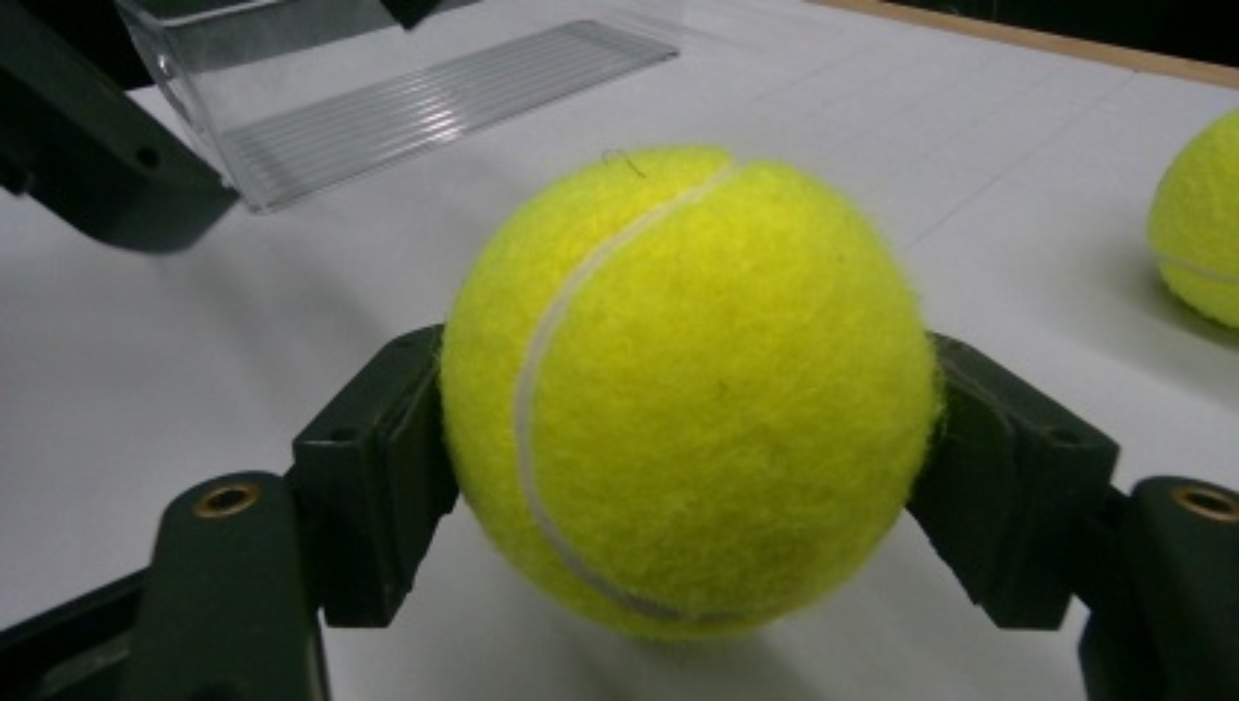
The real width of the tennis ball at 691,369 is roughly 48 mm.
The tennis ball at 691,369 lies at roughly 52 mm from the camera.
